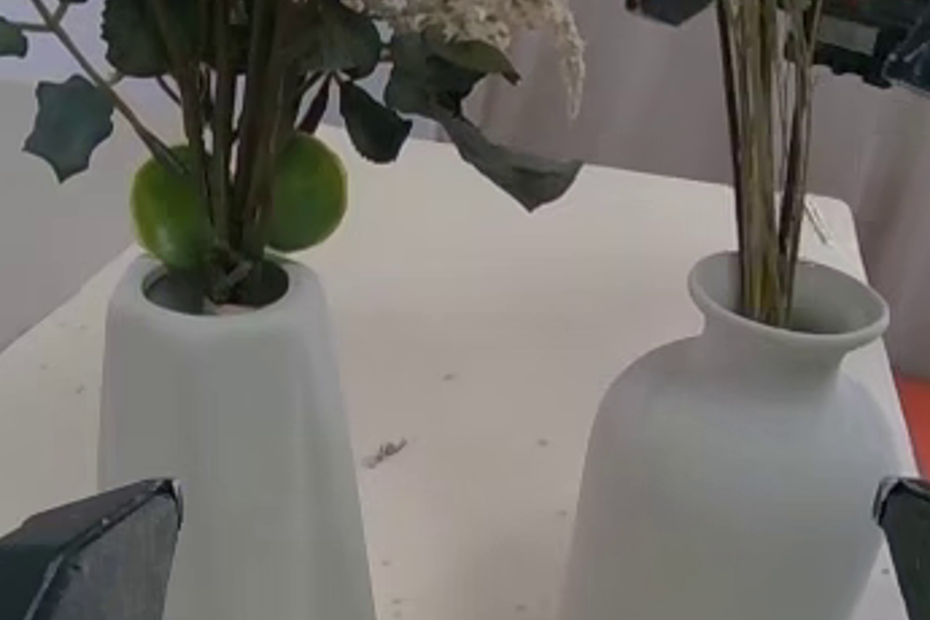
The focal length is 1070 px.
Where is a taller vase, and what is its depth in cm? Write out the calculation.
Position in the image: (723, 556)
Opposite edges: (583, 495), (872, 562)
Apparent size = sqrt((872 - 583)^2 + (562 - 495)^2) = 297 px
Real size: about 7.4 cm
Distance = focal length * real size / apparent size = 1070 * 7.4 / 297 = 26.7 cm
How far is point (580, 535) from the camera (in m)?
0.28
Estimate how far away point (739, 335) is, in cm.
23.7
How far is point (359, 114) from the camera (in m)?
0.22
